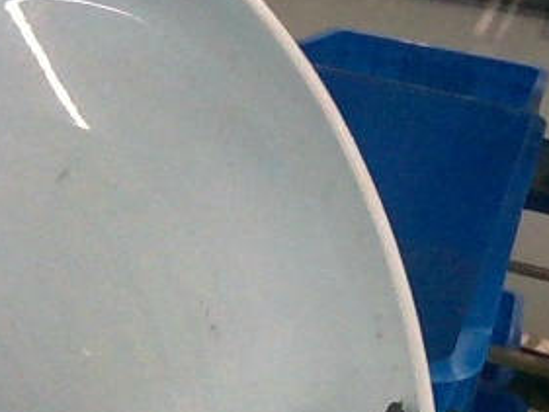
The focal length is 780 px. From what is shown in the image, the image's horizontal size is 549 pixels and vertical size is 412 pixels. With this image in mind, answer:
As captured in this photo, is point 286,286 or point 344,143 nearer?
point 344,143

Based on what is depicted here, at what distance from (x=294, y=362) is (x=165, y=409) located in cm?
2.3

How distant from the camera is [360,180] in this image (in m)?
0.090

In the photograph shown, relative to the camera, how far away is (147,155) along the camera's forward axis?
0.402 ft

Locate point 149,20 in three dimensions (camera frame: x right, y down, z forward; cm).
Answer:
(-1.8, -2.7, 11.8)

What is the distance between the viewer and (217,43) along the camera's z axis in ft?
0.359

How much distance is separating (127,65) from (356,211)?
50 millimetres

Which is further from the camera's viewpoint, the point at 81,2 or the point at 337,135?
the point at 81,2

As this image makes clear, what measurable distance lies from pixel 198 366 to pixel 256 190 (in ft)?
0.091

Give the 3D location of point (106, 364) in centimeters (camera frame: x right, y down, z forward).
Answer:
(-2.6, 2.5, 12.3)

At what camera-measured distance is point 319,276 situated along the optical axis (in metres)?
0.101

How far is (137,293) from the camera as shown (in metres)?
0.122

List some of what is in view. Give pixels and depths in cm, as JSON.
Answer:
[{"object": "pale blue tray", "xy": [2, 317], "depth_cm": 13.3}]

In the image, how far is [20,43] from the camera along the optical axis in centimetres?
13.4

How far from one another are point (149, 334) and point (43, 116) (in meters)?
0.041

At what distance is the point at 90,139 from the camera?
12.8 cm

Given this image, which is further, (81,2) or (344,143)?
(81,2)

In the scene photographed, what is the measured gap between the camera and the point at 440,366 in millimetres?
339
